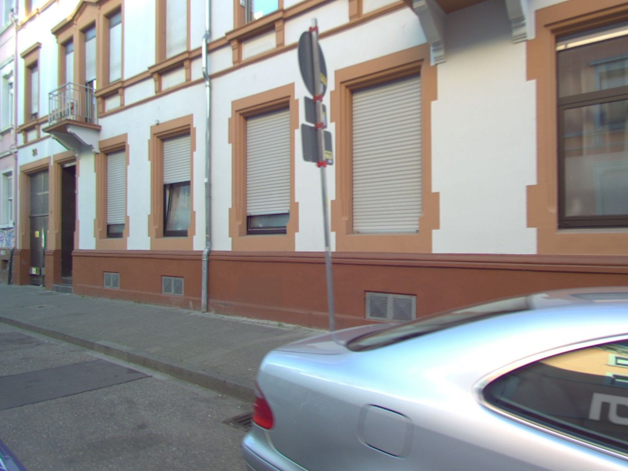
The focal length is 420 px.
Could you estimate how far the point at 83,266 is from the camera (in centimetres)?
1141

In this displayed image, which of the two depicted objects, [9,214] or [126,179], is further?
[9,214]

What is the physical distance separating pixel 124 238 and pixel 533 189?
9.06m

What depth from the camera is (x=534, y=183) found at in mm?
4820

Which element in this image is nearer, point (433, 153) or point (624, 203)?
point (624, 203)

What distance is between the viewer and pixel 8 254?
1478 cm

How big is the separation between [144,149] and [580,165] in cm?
867

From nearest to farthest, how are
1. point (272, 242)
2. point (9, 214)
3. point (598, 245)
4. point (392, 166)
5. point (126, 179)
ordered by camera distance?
point (598, 245), point (392, 166), point (272, 242), point (126, 179), point (9, 214)

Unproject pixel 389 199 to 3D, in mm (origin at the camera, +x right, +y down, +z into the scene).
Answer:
(1122, -516, 6142)

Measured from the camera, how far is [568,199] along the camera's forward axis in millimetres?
4778

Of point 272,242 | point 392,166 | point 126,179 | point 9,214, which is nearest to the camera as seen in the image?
point 392,166

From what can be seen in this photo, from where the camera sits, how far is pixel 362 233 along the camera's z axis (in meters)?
6.26

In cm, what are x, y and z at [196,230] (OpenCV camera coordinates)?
(-242, -10, 857)

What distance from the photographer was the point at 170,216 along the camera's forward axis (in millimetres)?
9802

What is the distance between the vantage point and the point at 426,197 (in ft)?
18.5

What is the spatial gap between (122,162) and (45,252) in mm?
5253

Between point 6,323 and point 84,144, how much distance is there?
187 inches

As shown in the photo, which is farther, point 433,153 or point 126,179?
point 126,179

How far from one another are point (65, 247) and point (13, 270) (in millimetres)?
3192

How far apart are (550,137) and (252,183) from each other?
501cm

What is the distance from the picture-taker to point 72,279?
12.4 metres

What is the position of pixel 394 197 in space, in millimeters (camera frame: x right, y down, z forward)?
(1188, -553, 6124)

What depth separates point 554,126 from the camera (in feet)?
15.5
